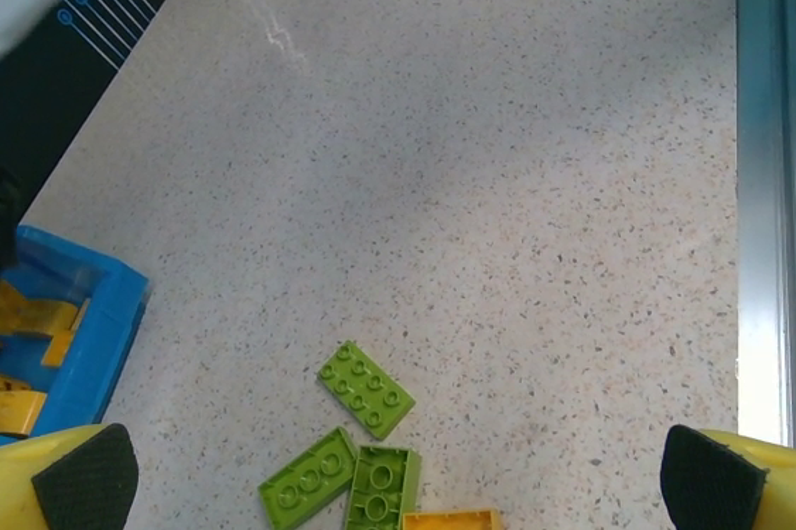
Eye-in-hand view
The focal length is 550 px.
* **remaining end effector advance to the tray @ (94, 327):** 26.4 centimetres.
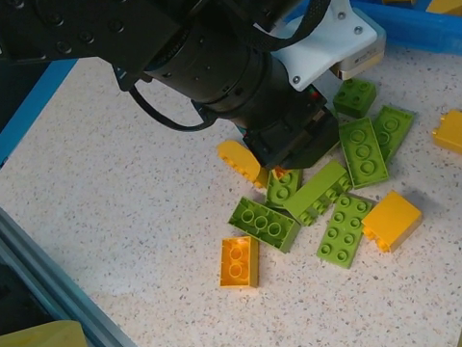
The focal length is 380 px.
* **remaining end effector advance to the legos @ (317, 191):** 24.6 centimetres.
